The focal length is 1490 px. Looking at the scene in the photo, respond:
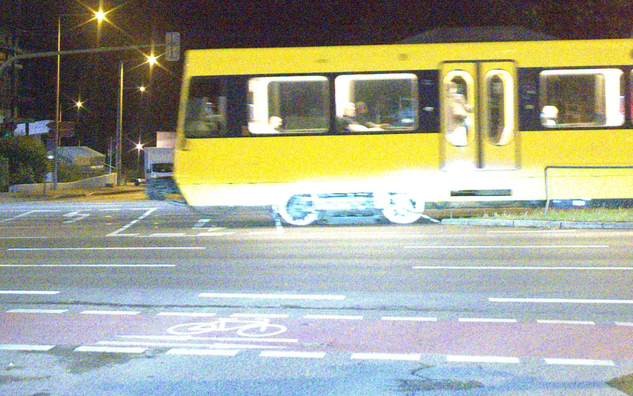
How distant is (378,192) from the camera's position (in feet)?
92.6

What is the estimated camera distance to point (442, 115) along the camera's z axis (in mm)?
29483

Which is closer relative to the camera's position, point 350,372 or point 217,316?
point 350,372

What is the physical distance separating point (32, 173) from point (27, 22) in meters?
15.7

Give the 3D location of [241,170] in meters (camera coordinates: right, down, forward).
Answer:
(-1.43, -0.52, 28.43)

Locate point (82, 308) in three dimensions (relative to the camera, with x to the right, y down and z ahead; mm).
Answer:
(-2302, 1075, 14692)

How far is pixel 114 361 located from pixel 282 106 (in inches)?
692

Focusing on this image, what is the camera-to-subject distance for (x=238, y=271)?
18709mm

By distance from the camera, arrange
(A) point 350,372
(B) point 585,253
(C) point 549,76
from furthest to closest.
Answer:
1. (C) point 549,76
2. (B) point 585,253
3. (A) point 350,372

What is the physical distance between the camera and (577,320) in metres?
14.1

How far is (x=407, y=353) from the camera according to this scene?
457 inches

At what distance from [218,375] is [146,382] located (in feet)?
1.89

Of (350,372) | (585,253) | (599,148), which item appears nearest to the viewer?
(350,372)

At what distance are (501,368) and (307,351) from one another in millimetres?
1676

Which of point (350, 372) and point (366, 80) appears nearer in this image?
point (350, 372)

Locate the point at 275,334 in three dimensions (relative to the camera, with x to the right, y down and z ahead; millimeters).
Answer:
(-349, 1149, 12662)

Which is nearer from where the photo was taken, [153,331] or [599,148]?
[153,331]

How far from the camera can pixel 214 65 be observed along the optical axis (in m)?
28.5

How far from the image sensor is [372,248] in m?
22.5

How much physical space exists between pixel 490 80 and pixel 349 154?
300 centimetres

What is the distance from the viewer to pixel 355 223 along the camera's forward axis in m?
28.8

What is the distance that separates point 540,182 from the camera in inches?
1101

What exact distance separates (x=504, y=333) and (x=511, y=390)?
2.85 meters
